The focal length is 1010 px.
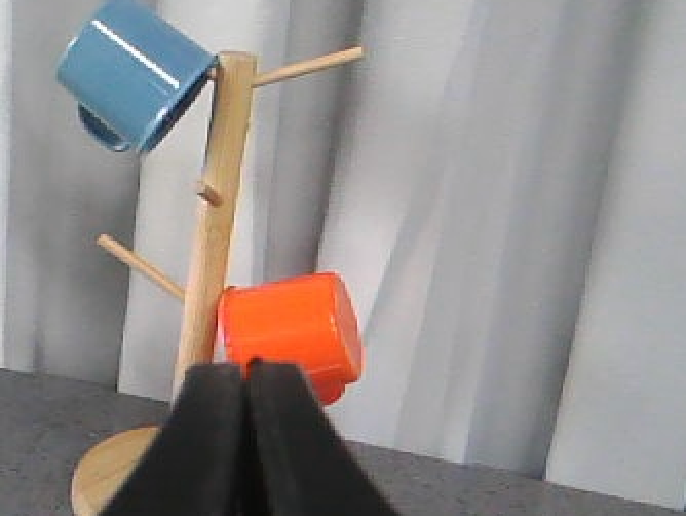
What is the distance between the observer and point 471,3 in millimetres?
614

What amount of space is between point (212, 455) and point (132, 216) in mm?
666

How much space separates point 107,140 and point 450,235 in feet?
0.77

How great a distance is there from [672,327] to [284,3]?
12.81 inches

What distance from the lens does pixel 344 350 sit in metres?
0.58

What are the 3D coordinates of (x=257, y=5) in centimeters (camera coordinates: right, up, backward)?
(-5.3, 16.0, -62.9)

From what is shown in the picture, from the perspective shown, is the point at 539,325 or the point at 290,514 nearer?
the point at 290,514

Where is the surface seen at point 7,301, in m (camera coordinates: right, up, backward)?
(-0.250, -0.033, -0.737)

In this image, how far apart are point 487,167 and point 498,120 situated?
0.104 ft

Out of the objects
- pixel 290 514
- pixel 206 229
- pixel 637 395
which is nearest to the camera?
pixel 290 514

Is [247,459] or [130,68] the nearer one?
[247,459]

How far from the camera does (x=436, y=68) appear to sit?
635 millimetres

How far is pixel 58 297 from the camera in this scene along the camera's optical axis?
767 millimetres

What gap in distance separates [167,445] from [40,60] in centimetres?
63.1

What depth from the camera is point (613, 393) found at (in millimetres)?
715

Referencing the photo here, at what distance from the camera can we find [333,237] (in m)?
0.70

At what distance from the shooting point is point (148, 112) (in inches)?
20.97

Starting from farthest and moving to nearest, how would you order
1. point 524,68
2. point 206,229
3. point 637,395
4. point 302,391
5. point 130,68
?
1. point 637,395
2. point 524,68
3. point 206,229
4. point 130,68
5. point 302,391

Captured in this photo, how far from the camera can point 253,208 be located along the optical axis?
69.2cm

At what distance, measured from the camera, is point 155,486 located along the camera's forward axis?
85mm

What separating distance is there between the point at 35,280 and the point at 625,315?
1.378 feet

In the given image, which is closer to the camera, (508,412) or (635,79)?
(635,79)

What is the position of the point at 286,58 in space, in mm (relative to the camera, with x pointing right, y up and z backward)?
(-37, 132, -663)
